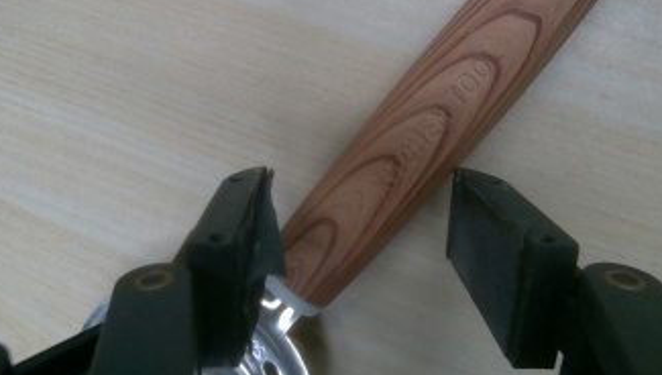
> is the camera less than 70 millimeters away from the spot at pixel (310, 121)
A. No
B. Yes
A. No
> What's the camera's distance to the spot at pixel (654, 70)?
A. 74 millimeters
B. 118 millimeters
B. 118 millimeters
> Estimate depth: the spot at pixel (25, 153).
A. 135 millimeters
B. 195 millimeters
A. 135 millimeters
